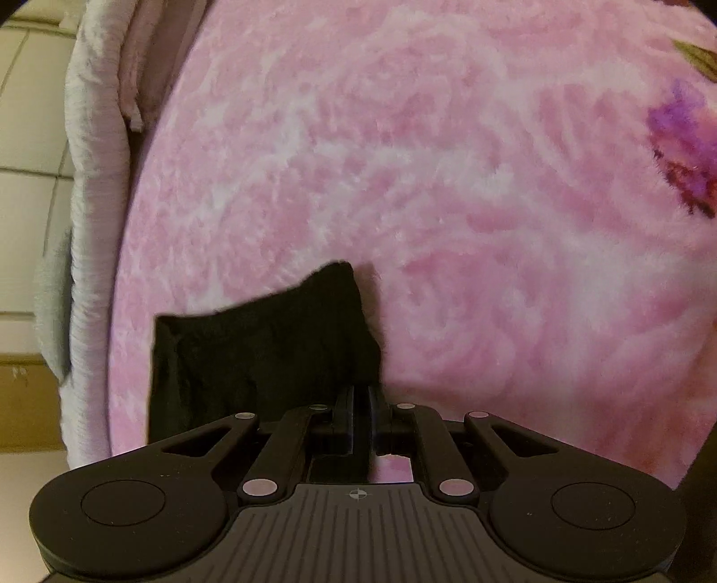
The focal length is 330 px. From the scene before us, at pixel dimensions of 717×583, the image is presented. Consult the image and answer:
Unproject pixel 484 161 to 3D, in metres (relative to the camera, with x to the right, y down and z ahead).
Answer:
(0.055, -0.066, 0.129)

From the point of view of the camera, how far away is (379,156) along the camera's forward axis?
167 millimetres

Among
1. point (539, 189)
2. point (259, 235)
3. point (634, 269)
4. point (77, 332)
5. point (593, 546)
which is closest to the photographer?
point (593, 546)

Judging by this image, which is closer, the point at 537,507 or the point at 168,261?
the point at 537,507

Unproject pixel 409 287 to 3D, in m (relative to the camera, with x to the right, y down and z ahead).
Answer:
(0.023, -0.011, 0.155)

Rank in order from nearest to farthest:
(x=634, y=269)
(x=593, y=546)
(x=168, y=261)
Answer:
(x=593, y=546)
(x=634, y=269)
(x=168, y=261)

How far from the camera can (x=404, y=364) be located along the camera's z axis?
0.507ft

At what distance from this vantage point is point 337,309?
0.160m

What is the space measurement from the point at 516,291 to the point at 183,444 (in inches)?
4.91

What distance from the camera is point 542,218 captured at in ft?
0.375

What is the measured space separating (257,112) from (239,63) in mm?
133

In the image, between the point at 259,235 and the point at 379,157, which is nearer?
the point at 379,157

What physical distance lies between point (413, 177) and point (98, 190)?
65.2 centimetres

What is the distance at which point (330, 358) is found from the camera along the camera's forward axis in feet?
0.524

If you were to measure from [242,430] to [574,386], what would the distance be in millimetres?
115

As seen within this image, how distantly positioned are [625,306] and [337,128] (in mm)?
185

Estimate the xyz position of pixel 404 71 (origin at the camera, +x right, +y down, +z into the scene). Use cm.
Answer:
(2.6, -13.7, 15.5)

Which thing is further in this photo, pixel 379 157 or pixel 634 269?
pixel 379 157

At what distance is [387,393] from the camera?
15.9 cm

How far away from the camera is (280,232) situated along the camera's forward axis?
223 millimetres

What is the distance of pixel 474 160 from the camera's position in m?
0.132

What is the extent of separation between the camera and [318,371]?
0.163 meters

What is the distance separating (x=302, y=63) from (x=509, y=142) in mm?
202
